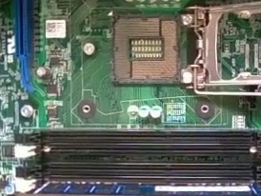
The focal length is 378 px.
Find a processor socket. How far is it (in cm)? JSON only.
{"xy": [148, 49], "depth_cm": 23.6}
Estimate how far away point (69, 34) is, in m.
0.240
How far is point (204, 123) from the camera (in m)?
0.238
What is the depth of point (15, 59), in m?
0.243
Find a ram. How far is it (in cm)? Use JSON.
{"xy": [148, 189], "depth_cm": 21.9}
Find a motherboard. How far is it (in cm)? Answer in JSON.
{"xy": [87, 25], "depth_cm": 23.9}
